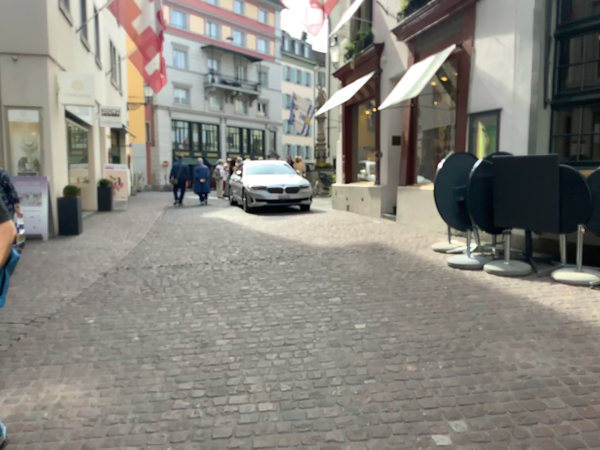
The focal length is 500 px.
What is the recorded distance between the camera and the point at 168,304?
4.59m

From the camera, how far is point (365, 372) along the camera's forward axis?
2939mm

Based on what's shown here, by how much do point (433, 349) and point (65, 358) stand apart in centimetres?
248

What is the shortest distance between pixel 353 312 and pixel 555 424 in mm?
1950

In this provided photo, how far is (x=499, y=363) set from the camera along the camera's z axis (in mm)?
2963

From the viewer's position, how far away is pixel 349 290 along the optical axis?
187 inches

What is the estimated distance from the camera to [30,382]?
9.97 ft

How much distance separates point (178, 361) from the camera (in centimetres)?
327

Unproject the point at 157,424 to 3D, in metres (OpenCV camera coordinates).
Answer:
(-0.70, 1.01, 2.51)

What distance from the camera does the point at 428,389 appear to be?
2.69 meters

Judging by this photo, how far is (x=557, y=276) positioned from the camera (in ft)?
15.9

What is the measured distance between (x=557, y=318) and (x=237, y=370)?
7.80 ft

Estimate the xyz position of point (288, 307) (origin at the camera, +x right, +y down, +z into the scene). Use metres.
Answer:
(-0.06, 0.72, 4.34)

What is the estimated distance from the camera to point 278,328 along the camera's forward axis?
381cm

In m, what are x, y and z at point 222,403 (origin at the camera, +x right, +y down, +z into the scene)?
(-0.39, 0.96, 2.68)

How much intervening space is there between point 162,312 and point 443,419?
2.75 meters
